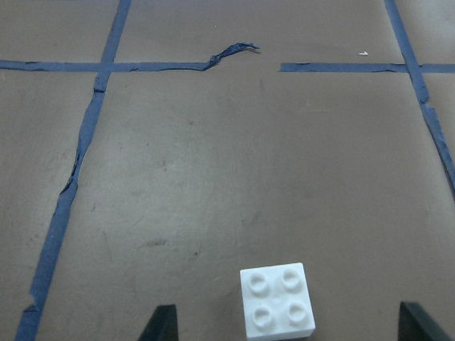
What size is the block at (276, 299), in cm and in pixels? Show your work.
Actual size ≈ 3.3 cm
Endpoints: (272, 266), (281, 340)
Size in pixels = √((281 − 272)² + (340 − 266)²) = 75 px
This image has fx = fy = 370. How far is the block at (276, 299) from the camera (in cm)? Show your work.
Distance = focal length × actual size ÷ size in pixels = 370 × 3.3 ÷ 75 = 16.3 cm
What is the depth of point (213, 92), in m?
0.274
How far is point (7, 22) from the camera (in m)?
0.313
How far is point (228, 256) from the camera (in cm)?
20.7
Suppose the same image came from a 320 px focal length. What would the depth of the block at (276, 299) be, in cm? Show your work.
Distance = focal length × actual size ÷ size in pixels = 320 × 3.3 ÷ 75 = 14.1 cm
